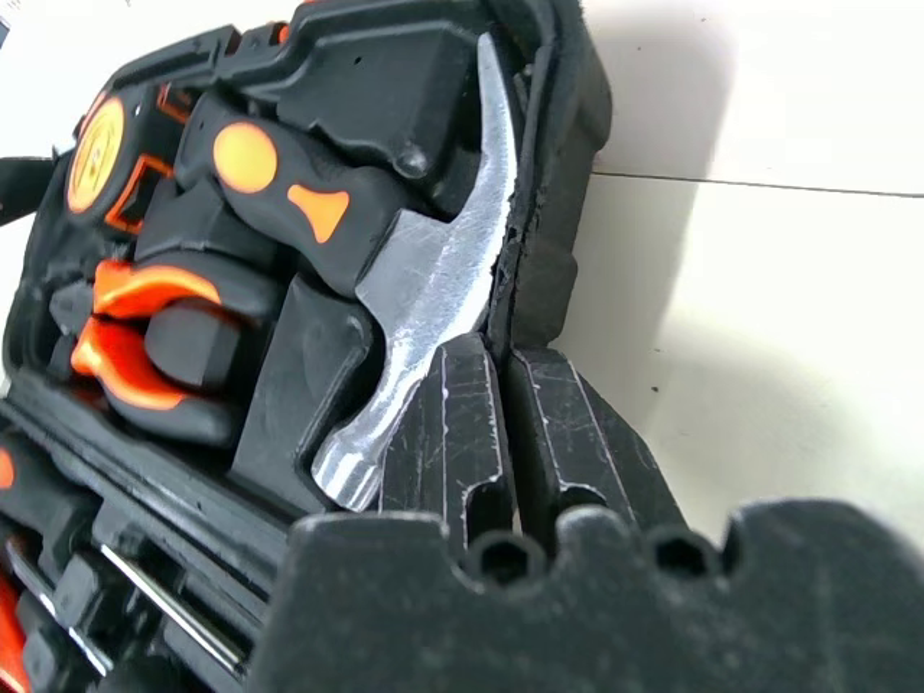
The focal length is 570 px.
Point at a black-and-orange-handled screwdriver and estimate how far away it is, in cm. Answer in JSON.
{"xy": [325, 208], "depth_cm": 14.0}
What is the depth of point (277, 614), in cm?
4.5
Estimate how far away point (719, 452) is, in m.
0.108
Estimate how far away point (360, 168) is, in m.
0.140
